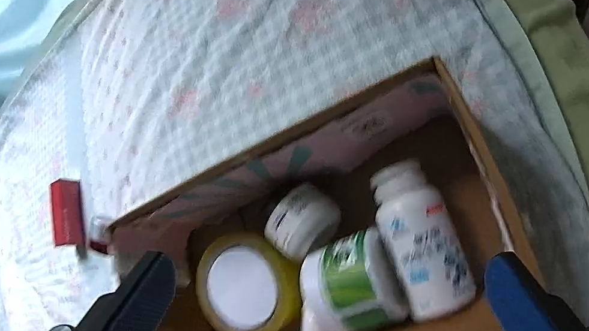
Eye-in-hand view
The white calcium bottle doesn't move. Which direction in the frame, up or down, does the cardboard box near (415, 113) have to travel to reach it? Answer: down
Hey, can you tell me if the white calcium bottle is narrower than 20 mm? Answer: no
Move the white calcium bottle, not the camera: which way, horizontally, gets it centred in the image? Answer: left
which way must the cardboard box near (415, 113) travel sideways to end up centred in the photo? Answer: left
